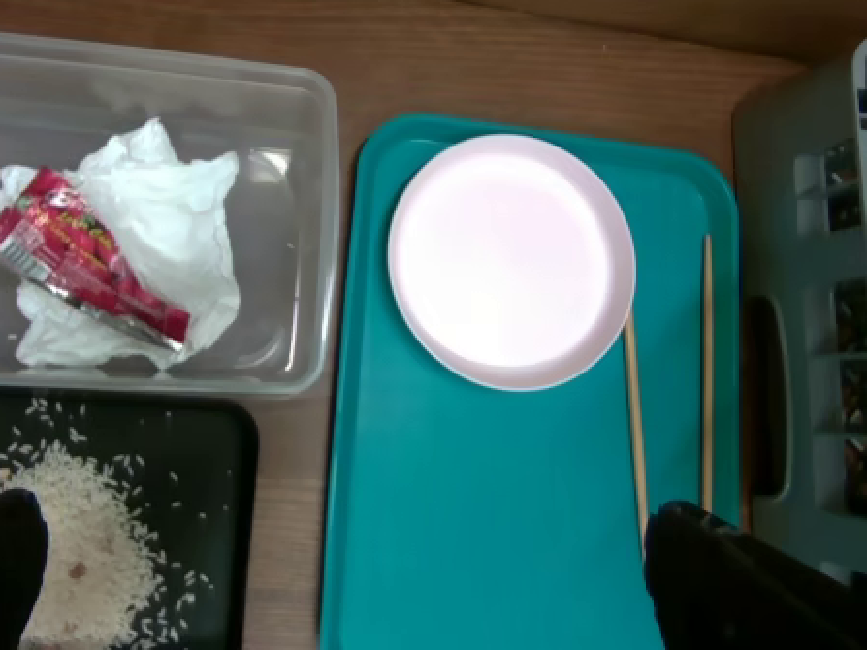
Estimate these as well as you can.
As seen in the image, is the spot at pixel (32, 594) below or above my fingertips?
below
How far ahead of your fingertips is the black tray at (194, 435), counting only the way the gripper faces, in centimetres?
27.0 centimetres
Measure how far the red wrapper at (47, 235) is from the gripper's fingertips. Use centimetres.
34.4 centimetres
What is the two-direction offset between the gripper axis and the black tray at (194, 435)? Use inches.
4.1 inches left; 7.6 inches down
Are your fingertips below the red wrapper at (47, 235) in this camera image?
yes
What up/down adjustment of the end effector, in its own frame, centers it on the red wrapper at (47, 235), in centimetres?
5.8 centimetres down
